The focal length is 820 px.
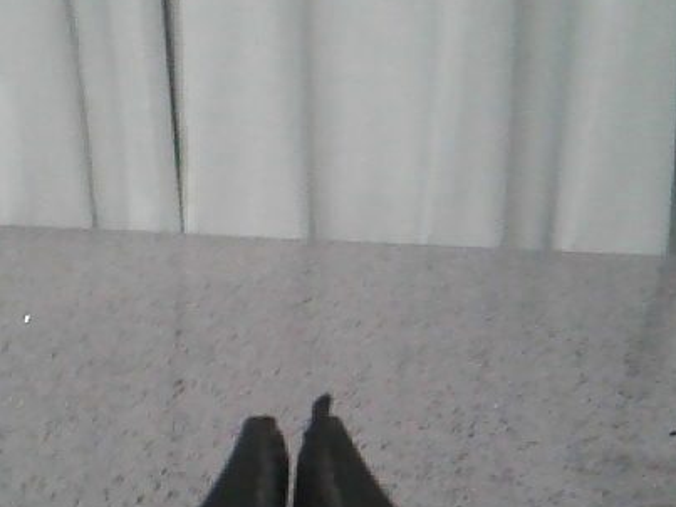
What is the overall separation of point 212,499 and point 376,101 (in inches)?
23.05

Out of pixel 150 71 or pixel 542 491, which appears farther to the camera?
pixel 150 71

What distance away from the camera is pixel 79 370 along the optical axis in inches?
17.71

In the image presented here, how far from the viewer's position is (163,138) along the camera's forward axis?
635 millimetres

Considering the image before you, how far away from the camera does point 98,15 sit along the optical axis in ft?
1.98

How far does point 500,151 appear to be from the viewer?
655 millimetres

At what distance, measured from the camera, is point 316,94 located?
657 millimetres

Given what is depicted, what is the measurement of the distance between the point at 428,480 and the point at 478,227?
13.04 inches

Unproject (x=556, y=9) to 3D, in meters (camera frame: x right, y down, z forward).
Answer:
(0.165, -0.185, 0.637)

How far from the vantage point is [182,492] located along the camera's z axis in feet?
1.18

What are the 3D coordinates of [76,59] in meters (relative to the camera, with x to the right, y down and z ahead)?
(-0.198, -0.147, 0.617)

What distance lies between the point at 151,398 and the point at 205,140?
26.5 cm

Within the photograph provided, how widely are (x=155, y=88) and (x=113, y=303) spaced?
0.590 feet

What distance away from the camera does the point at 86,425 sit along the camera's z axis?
0.40m

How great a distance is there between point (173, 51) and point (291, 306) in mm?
220

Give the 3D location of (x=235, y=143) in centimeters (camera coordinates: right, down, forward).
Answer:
(-8.0, -8.6, 63.8)

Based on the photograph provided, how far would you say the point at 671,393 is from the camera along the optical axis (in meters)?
0.47

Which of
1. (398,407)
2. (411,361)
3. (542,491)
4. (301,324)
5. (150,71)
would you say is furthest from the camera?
(150,71)

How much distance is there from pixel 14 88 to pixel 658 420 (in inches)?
19.37

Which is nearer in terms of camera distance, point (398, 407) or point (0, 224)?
point (398, 407)

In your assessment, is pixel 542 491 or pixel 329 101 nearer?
pixel 542 491

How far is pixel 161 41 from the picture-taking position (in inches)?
24.02

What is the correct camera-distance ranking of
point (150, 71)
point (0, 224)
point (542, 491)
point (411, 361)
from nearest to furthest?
point (542, 491) → point (411, 361) → point (150, 71) → point (0, 224)
